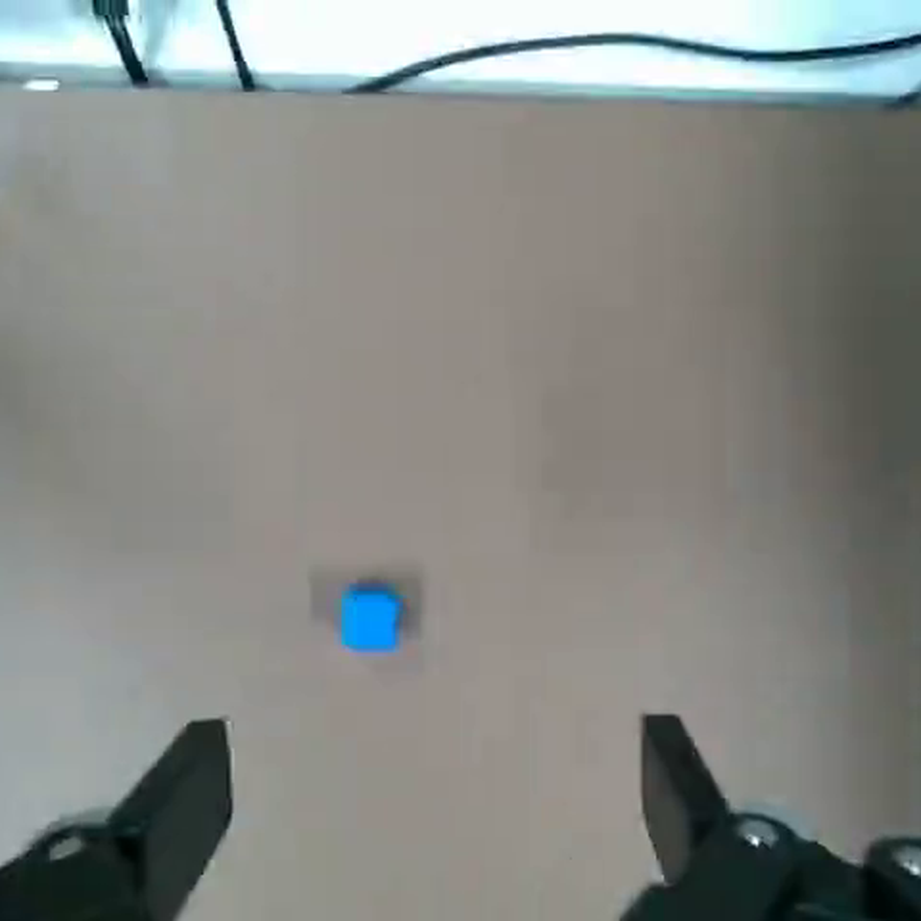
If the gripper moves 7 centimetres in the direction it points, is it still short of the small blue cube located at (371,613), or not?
Yep.
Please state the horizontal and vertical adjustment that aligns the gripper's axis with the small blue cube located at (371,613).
3.7 centimetres left, 2.3 centimetres down.
